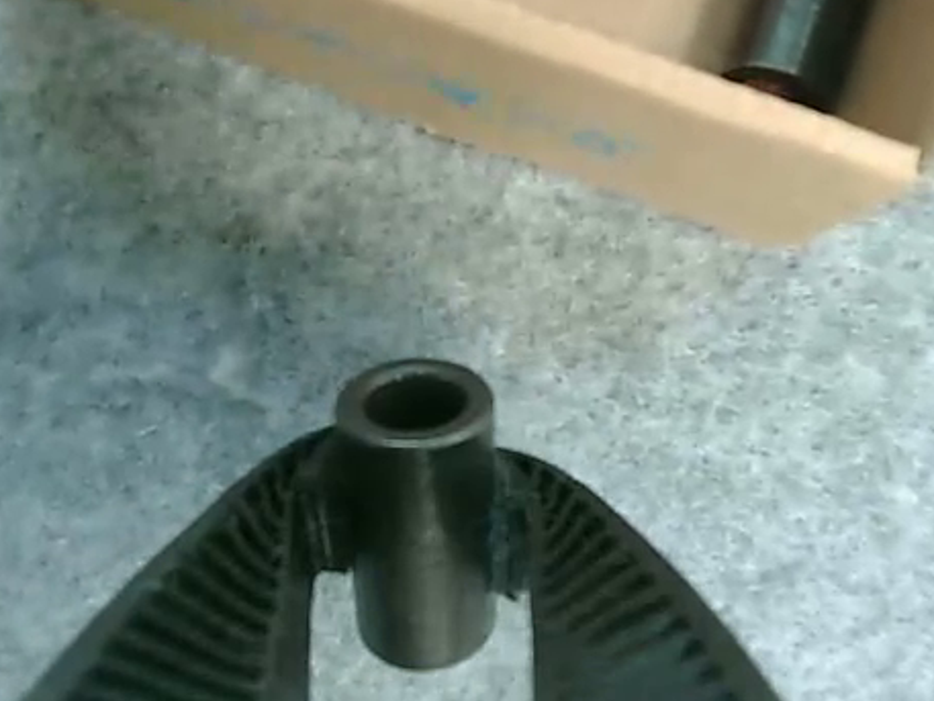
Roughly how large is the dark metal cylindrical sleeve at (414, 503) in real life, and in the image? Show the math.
True size ≈ 4.0 cm
Edges: (414, 360), (414, 667)
Size in pixels = 667 - 360 = 307 px
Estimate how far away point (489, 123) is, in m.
0.149
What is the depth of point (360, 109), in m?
0.167
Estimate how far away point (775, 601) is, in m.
0.156
